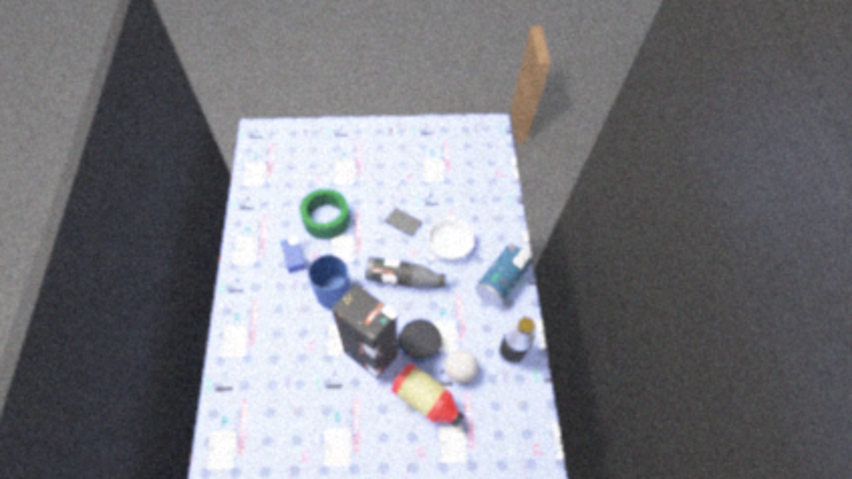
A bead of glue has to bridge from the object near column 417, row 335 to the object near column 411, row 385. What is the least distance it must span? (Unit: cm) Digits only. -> 1.3
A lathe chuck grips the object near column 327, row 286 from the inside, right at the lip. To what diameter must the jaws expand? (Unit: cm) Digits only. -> 7.6
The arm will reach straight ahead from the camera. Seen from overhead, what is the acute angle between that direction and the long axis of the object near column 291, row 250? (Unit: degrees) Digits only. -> 23
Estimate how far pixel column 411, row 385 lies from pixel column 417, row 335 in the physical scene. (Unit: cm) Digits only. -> 11.3
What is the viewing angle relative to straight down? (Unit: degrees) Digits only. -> 32
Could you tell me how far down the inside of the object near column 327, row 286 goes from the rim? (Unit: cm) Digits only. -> 8.8
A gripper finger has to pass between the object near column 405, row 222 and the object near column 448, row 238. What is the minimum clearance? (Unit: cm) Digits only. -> 3.2
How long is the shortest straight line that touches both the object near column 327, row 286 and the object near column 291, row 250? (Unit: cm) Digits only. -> 4.4
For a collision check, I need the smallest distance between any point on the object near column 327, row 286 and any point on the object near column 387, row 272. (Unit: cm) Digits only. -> 3.0
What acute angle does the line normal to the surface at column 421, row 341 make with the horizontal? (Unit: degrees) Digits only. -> 90
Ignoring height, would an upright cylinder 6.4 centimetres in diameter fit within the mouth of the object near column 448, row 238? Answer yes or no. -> Yes.
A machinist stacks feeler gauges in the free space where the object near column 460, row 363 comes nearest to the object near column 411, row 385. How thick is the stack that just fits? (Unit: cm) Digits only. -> 2.2
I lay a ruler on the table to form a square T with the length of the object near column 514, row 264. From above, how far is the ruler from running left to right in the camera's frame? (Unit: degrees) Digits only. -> 31
